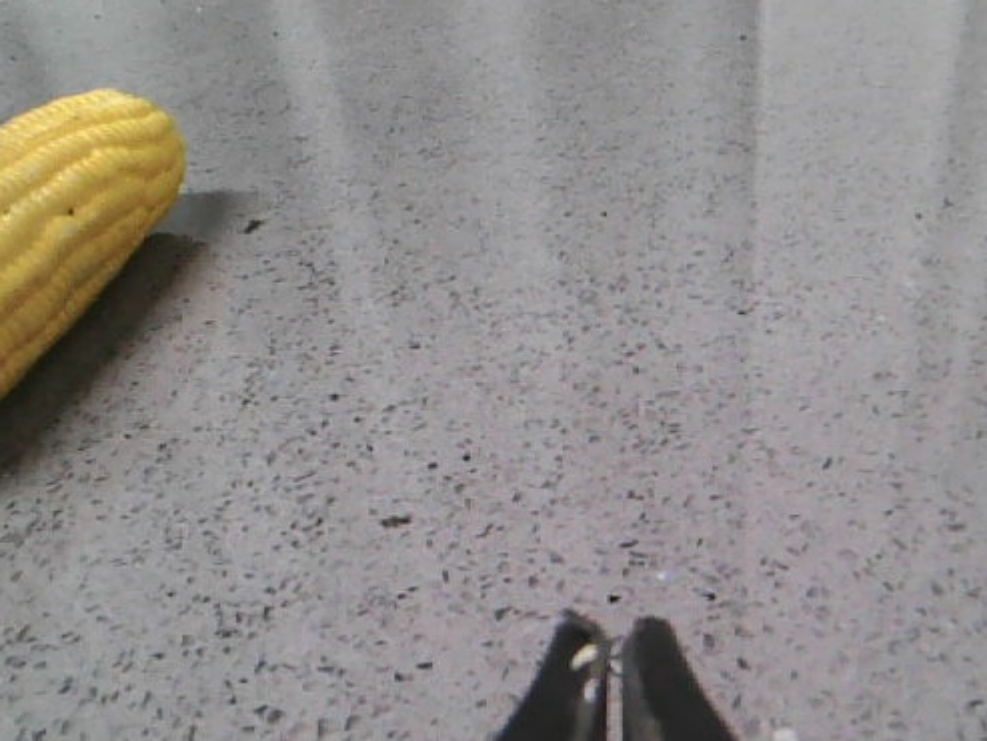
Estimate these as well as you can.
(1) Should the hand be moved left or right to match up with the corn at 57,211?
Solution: Left, as far as I can tell.
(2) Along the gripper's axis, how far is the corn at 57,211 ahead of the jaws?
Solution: Around 5.9 in to go.
